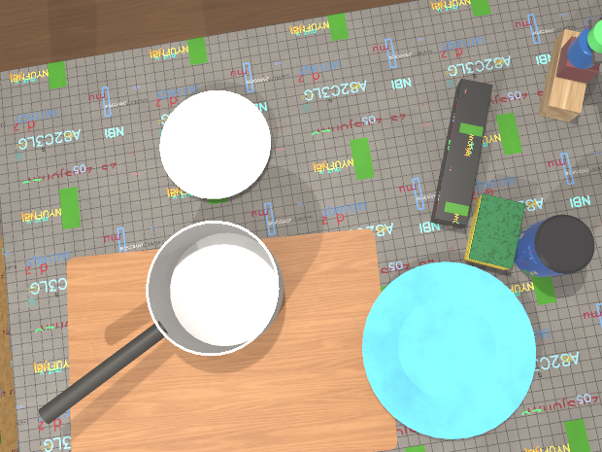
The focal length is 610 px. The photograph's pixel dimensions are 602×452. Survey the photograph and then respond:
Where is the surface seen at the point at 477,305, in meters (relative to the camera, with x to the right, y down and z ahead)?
(0.245, 0.110, 0.842)

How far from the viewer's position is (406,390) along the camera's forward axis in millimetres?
832

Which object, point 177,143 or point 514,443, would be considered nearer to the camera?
point 514,443

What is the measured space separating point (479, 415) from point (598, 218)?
0.32 metres

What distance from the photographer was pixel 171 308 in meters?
0.86

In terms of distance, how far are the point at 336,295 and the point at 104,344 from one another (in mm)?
335

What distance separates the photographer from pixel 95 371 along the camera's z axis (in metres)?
0.76

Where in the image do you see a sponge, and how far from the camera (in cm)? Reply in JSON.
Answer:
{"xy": [494, 231], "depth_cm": 82.2}

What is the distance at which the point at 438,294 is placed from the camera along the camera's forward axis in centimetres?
84.7

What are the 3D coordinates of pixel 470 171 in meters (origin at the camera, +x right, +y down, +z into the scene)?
(0.235, -0.075, 0.833)

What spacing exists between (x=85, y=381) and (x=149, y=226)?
23.5 cm

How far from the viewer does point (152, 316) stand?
77.9cm

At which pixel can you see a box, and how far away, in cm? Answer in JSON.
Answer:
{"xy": [461, 154], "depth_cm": 83.7}

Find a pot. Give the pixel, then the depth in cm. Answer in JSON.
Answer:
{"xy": [196, 301], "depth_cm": 86.9}

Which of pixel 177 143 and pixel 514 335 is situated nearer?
pixel 514 335

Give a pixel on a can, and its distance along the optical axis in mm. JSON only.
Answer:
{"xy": [554, 247], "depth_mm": 744}

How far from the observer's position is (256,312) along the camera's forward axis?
862mm

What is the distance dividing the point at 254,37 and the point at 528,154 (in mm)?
443

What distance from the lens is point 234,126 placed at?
89.8cm

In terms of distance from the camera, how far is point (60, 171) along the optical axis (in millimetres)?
911
